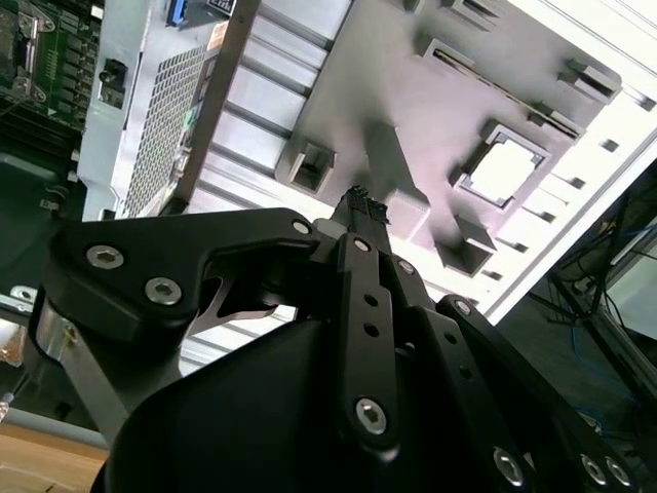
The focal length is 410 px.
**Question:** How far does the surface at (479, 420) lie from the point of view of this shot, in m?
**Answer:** Estimated at 0.072m.

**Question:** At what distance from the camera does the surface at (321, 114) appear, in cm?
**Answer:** The depth is 34.0cm.

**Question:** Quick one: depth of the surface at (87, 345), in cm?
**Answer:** 7.0cm.

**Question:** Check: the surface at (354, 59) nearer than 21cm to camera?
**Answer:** no

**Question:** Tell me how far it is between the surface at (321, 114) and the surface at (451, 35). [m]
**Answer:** About 0.115m apart.

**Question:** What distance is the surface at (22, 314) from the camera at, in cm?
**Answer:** The surface at (22, 314) sits about 24.3cm away.

